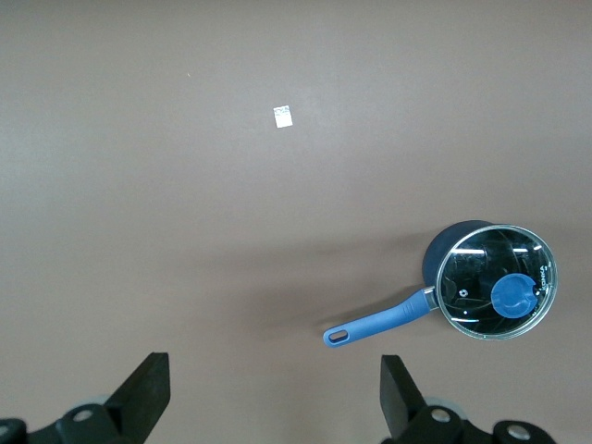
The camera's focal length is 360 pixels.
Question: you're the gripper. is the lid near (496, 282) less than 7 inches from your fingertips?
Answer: no

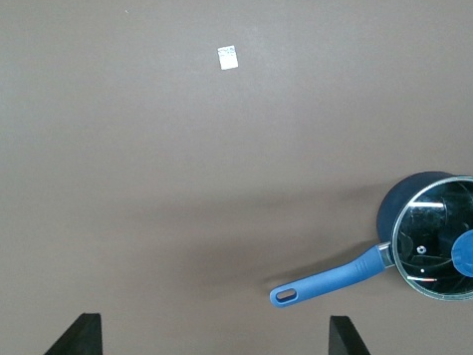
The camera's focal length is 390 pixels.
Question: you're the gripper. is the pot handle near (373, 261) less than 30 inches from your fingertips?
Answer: yes

